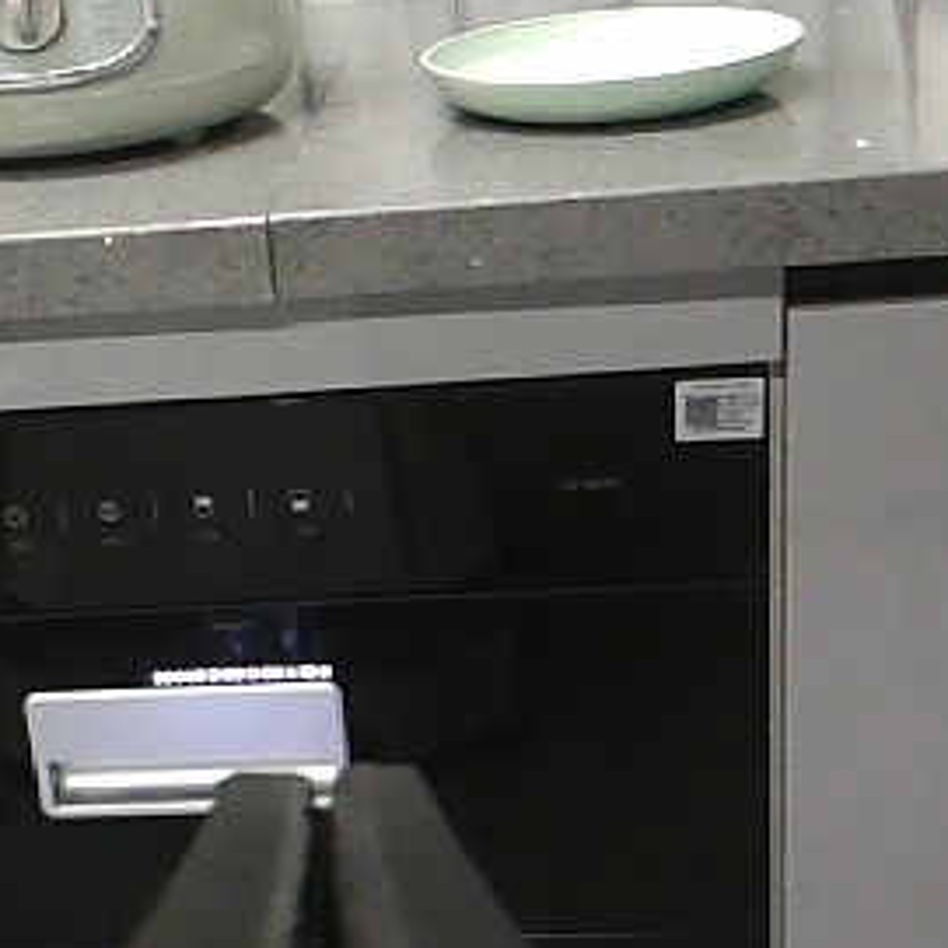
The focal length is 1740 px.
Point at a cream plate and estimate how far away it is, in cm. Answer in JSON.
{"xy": [529, 54], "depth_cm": 98.7}
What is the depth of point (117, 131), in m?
0.871
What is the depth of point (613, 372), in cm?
79.4
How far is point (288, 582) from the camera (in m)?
0.853
